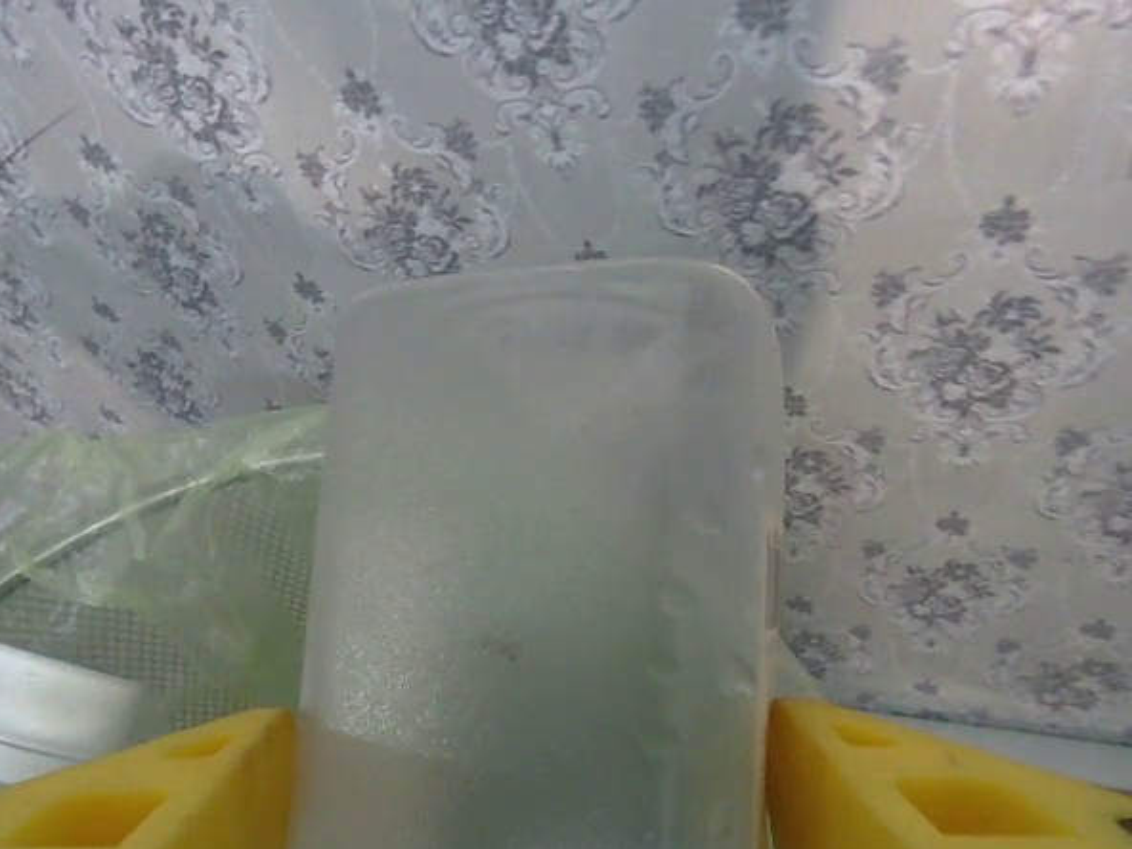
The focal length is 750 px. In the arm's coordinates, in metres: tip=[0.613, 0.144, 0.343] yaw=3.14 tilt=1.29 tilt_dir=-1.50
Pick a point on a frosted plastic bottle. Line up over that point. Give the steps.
Frosted plastic bottle: at (540, 538)
Where the gripper would land: (531, 742)
Gap right in the picture ≈ 0.007 m
Gap up in the picture ≈ 0.014 m
Picture right, in the arm's axes = (cos(yaw), sin(yaw)) = (cos(3.14), sin(3.14)) = (-1.000, 0.002)
Picture up, in the arm's axes = (-sin(yaw), cos(yaw)) = (-0.002, -1.000)
Move = gap right × picture right + gap up × picture up = 0.007 × (-1.000, 0.002) + 0.014 × (-0.002, -1.000) = (-0.007, -0.014) m
Goal = tip + move = (0.613, 0.144) + (-0.007, -0.014) = (0.606, 0.130) m
Distance to move = √((-0.007)² + (-0.014)²) = 0.016 m
Lined up before the move (within 0.02 m)? 0.016 < 0.02, so yes
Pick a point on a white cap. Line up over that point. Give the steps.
White cap: at (23, 710)
Where the gripper would land: (531, 742)
Gap right in the picture ≈ -0.093 m
Gap up in the picture ≈ 0.022 m
Picture right, in the arm's axes = (cos(yaw), sin(yaw)) = (cos(3.14), sin(3.14)) = (-1.000, 0.002)
Picture up, in the arm's axes = (-sin(yaw), cos(yaw)) = (-0.002, -1.000)
Move = gap right × picture right + gap up × picture up = -0.093 × (-1.000, 0.002) + 0.022 × (-0.002, -1.000) = (0.093, -0.022) m
Goal = tip + move = (0.613, 0.144) + (0.093, -0.022) = (0.706, 0.122) m
Distance to move = √(0.093² + (-0.022)²) = 0.096 m
Lined up before the move (within 0.02 m)? 0.096 ≥ 0.02, so no
